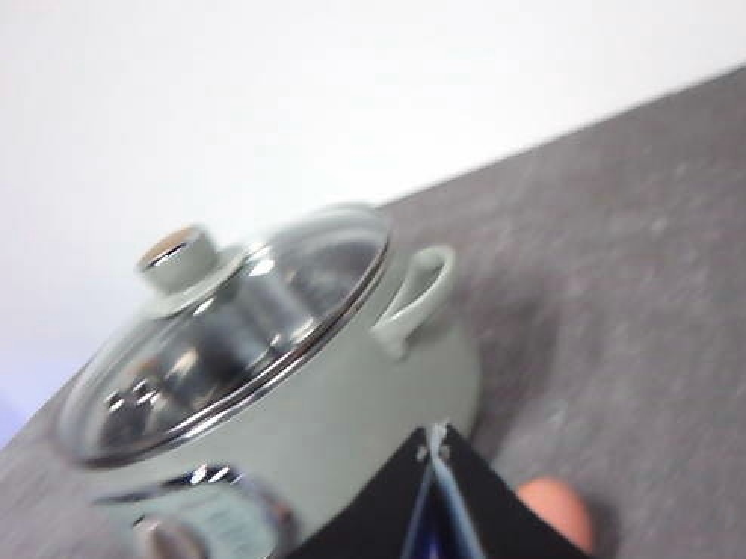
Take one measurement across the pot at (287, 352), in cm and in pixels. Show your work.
Real size ≈ 22.9 cm
Edge pixels: (89, 489), (446, 246)
Apparent size = √((446 − 89)² + (489 − 246)²) = 432 px
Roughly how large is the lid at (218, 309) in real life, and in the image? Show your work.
Real size ≈ 21.5 cm
Edge pixels: (64, 449), (331, 208)
Apparent size = √((331 − 64)² + (449 − 208)²) = 360 px
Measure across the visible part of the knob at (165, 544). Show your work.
Real size ≈ 3.2 cm
Edge pixels: (138, 544), (203, 544)
Apparent size = 203 − 138 = 65 px
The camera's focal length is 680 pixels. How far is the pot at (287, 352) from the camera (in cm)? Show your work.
Depth = focal length × real size ÷ apparent size = 680 × 22.9 ÷ 432 = 36.0 cm
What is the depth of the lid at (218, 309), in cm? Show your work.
Depth = focal length × real size ÷ apparent size = 680 × 21.5 ÷ 360 = 40.6 cm
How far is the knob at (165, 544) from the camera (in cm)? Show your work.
Depth = focal length × real size ÷ apparent size = 680 × 3.2 ÷ 65 = 33.5 cm
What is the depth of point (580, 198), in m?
0.63
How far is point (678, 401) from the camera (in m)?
0.38
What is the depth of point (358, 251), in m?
0.45
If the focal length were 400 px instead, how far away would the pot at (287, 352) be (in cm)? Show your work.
Depth = focal length × real size ÷ apparent size = 400 × 22.9 ÷ 432 = 21.2 cm
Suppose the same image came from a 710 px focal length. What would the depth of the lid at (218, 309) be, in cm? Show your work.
Depth = focal length × real size ÷ apparent size = 710 × 21.5 ÷ 360 = 42.4 cm
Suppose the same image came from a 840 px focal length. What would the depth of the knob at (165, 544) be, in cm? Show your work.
Depth = focal length × real size ÷ apparent size = 840 × 3.2 ÷ 65 = 41.4 cm
